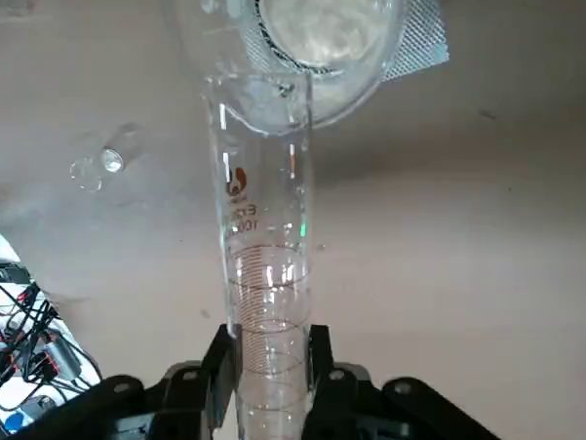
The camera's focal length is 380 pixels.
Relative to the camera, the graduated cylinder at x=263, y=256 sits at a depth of 5 in.
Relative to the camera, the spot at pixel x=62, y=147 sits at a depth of 19 in.
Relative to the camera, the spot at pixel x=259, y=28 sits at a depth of 15 in.
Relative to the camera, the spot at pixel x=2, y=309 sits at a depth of 26 in.
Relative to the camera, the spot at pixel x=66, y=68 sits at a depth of 17 in.
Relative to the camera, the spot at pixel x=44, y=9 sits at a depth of 16 in.
